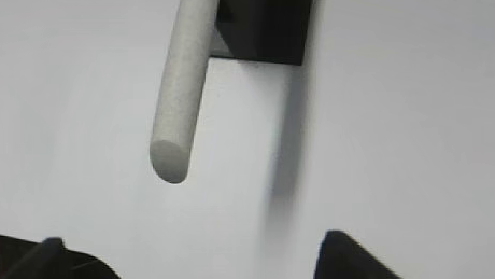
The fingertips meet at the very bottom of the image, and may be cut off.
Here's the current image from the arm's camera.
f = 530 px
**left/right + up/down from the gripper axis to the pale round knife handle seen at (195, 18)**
0.003 meters to the right / 0.034 meters up

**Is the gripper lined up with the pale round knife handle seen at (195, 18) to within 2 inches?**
yes

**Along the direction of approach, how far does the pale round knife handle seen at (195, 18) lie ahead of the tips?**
around 0.147 meters

